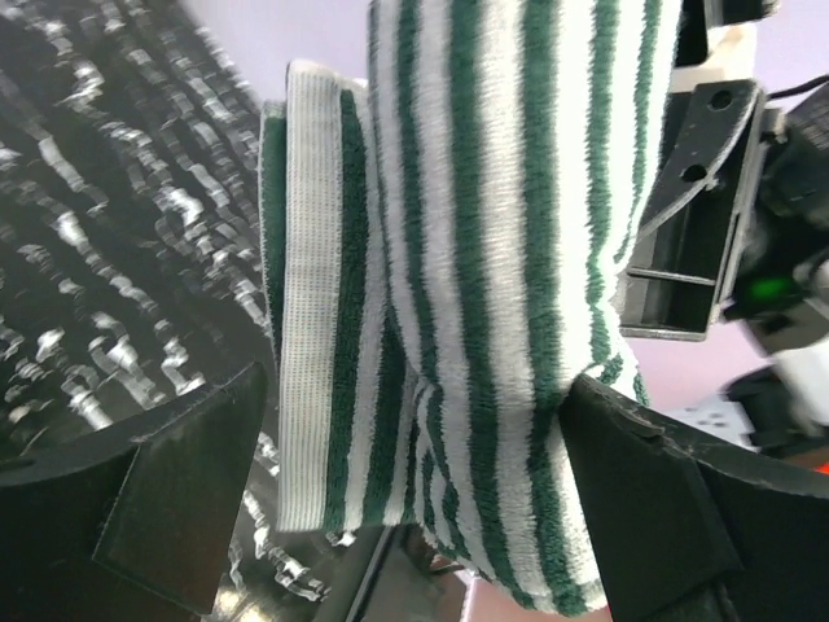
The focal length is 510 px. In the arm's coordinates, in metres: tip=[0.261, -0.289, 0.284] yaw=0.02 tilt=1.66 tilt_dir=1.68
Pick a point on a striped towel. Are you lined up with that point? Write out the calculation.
Striped towel: at (454, 204)
Where the gripper would land, going straight down: (409, 381)
Error right in the picture: about -0.036 m, after correcting for the viewing angle (in raw pixels, the point is right of the landing spot)
Error up in the picture: about 0.004 m
Picture right, in the arm's axes = (cos(yaw), sin(yaw)) = (cos(0.02), sin(0.02)) = (1.000, 0.020)
Picture up, in the arm's axes = (-sin(yaw), cos(yaw)) = (-0.020, 1.000)
Move = error right * picture right + error up * picture up = -0.036 * (1.000, 0.020) + 0.004 * (-0.020, 1.000) = (-0.036, 0.003) m
Target = tip + move = (0.261, -0.289) + (-0.036, 0.003) = (0.225, -0.286) m
Length of the move = sqrt((-0.036)^2 + 0.003^2) = 0.036 m
Lined up (within 0.02 m)? 0.036 >= 0.02, so no
